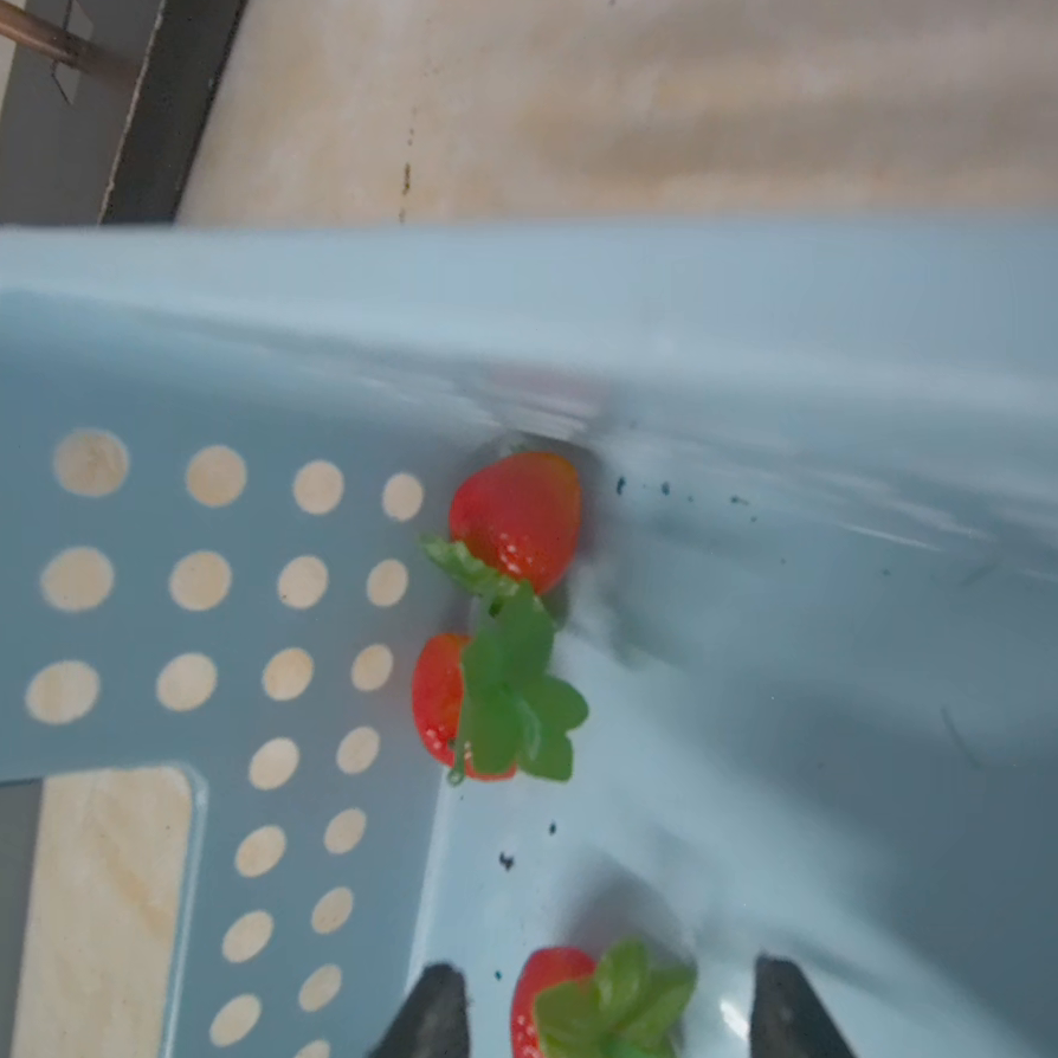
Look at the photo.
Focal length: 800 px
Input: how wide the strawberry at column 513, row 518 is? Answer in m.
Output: 0.020
